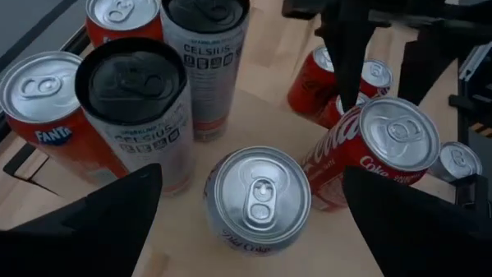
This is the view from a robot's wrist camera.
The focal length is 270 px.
For a person standing opposite the camera and facing it, which side of the silver can at <255, 196> is the orange can at <44, 112> on from their point of view, right or left?
A: left
B: right
B
Imagine arms parked at each side of the frame. Which arm, right or left, would need to stretch more to reach the orange can at <44, 112>?
A: left
B: right
B
